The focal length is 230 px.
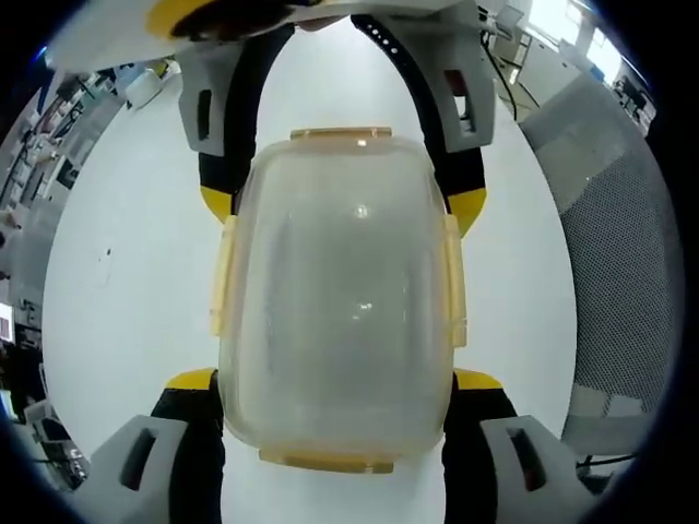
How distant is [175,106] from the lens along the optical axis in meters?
0.30

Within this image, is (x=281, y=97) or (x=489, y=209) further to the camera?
(x=281, y=97)

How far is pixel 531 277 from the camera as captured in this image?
0.16 meters

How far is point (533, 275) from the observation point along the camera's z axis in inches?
6.27

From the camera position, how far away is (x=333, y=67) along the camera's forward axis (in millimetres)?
267

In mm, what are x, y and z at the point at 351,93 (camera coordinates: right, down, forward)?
(10, -219, 238)

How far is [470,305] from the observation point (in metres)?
0.16

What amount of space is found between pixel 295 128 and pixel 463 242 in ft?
0.69

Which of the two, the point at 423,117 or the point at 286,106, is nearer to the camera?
the point at 423,117

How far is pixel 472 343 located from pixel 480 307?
2.9cm

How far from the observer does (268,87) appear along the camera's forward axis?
262 mm

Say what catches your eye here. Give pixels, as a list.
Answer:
- white table [131, 283]
- long-side latches [223, 278]
- clear plastic container [338, 295]

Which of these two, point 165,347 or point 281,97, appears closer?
point 165,347

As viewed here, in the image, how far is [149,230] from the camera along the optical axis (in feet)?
0.68

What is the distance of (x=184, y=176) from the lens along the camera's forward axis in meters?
0.22

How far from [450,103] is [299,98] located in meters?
0.25

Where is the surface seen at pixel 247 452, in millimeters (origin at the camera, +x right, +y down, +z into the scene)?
(-82, 162, 136)

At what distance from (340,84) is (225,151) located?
0.25 m
